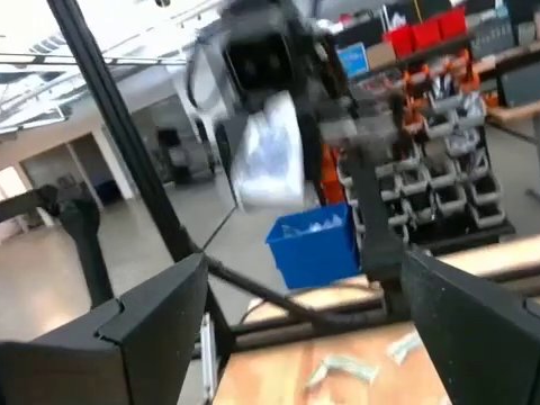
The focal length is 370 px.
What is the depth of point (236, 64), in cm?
26.2
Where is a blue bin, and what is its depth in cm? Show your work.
Position in the image: (315, 254)
Edge pixels: (275, 257), (354, 239)
Size in the image = √((354 − 275)² + (257 − 239)²) = 81 px
True size ≈ 52.9 cm
Depth = focal length × true size ÷ size in the image = 370 × 52.9 ÷ 81 = 241.6 cm
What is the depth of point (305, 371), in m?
0.636
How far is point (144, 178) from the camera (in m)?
0.646
